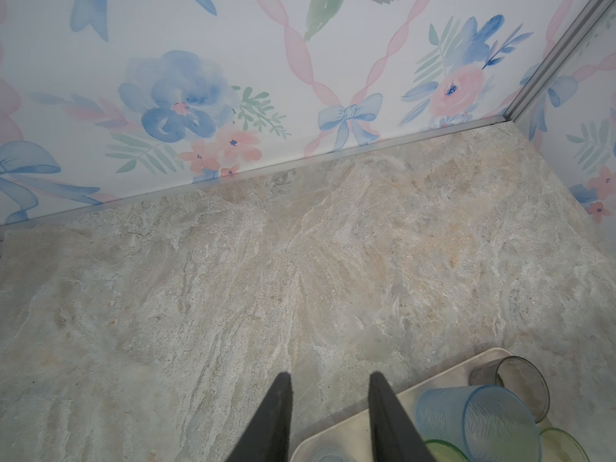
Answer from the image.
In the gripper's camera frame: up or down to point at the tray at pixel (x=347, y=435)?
down

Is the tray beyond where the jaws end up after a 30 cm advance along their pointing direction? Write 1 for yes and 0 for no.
0

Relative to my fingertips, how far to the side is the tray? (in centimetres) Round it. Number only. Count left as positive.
-2

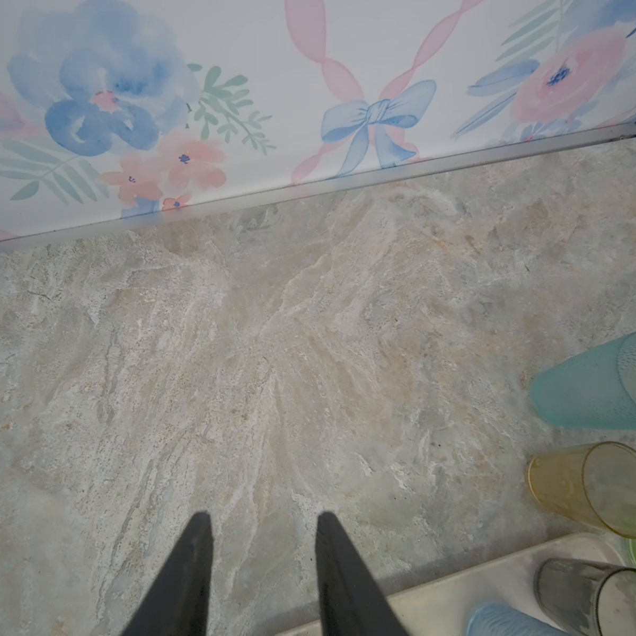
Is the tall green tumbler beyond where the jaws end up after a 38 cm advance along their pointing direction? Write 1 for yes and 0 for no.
0

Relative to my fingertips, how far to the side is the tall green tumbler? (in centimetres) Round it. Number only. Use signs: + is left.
-31

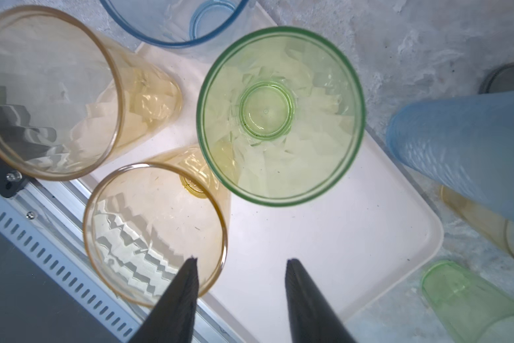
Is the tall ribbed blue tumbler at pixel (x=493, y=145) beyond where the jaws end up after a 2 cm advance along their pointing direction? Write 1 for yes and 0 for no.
1

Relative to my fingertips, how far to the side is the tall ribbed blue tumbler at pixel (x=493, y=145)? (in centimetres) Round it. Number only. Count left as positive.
-14

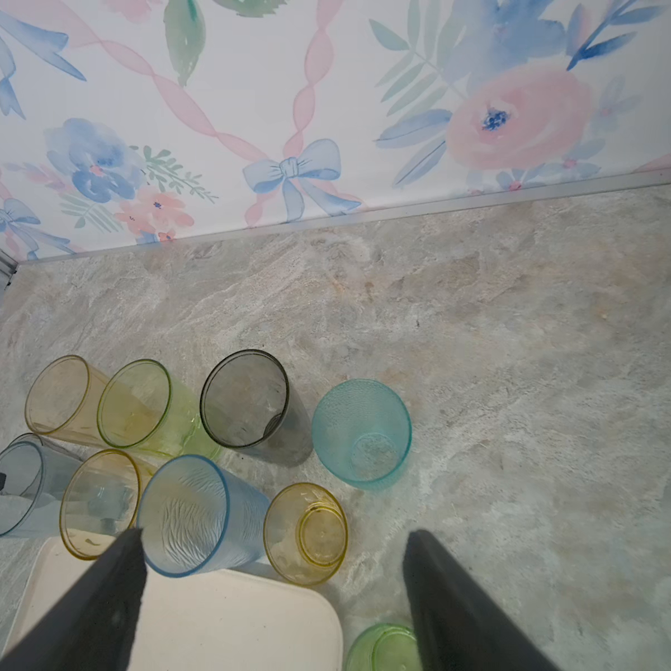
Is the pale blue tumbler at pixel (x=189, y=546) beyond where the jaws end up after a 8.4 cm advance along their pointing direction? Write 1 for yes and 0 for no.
1

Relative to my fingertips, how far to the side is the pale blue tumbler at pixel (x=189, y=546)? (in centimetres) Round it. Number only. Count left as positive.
9

